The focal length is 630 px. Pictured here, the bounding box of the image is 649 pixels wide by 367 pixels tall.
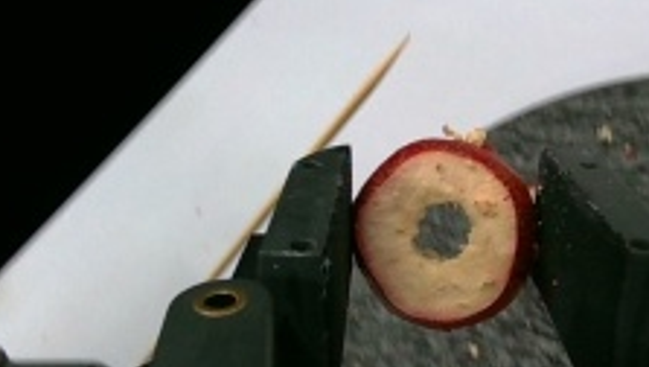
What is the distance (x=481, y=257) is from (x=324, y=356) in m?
0.03

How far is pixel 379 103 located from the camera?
0.34 metres

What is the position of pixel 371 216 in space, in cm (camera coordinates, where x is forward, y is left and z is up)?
(8.7, -0.7, -0.5)

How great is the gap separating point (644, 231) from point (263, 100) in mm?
358

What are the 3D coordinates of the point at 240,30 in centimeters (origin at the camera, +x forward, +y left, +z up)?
(51.4, 6.7, 12.3)

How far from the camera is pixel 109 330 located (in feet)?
1.18

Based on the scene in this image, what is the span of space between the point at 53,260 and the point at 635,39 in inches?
15.37

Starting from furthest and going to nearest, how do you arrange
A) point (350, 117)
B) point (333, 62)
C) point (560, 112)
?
point (333, 62), point (350, 117), point (560, 112)

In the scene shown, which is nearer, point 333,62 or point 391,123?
point 391,123

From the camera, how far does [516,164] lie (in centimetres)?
22.6

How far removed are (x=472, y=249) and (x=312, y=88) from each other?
1.019ft

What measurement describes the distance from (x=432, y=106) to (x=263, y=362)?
0.845ft

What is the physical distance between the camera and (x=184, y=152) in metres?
0.44

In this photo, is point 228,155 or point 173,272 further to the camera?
point 228,155

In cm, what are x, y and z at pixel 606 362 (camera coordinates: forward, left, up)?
(7.3, -3.4, -2.1)

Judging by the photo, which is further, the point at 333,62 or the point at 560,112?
the point at 333,62

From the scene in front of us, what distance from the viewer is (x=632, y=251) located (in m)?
0.07

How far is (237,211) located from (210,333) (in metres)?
0.29

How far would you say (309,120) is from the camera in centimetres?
36.6

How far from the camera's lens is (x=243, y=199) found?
14.10 inches

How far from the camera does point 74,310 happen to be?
1.295ft

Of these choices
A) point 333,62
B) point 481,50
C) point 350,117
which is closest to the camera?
point 481,50

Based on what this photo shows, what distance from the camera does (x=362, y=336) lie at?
0.738 feet
